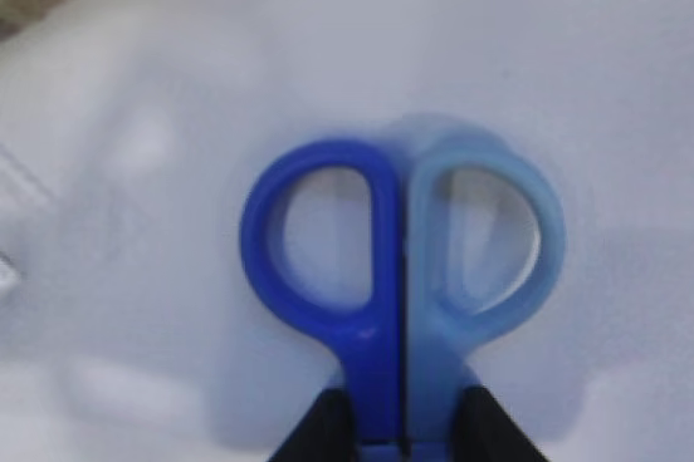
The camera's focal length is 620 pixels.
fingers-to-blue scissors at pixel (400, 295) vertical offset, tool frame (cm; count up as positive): +2.7
